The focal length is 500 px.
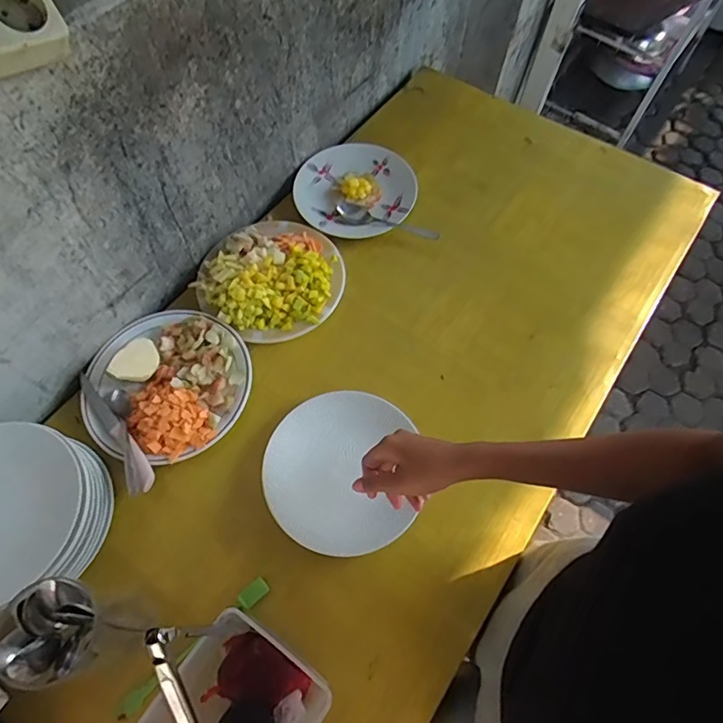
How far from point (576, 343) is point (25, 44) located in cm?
71.1

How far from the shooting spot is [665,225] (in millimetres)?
831

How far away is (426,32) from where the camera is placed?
1059mm

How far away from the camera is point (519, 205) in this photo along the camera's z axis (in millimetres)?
856

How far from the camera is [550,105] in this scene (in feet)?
6.50

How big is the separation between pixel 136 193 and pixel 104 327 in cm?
19.5

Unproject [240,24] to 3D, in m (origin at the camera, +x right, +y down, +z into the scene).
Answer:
(-0.150, -0.419, 0.624)

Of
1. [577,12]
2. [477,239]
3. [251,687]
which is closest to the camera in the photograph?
[251,687]

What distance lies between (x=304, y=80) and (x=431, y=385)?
0.52 meters

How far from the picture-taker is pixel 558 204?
2.799 feet

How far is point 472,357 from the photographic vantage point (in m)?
0.72

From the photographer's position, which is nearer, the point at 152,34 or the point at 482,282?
the point at 152,34

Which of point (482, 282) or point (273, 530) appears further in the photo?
point (482, 282)

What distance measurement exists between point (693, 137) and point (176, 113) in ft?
7.78

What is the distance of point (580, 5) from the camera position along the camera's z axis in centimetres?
123.4

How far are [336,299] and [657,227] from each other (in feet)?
1.79

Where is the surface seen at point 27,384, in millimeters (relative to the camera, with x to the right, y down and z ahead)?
(-425, 30, 639)

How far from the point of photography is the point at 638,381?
5.194ft

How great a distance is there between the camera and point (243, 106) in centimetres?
70.2

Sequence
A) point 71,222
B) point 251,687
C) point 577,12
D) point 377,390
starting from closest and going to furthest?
point 251,687 → point 71,222 → point 377,390 → point 577,12

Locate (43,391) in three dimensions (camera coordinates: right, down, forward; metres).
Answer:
(-0.423, 0.040, 0.667)

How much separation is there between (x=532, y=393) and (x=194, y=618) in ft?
1.68
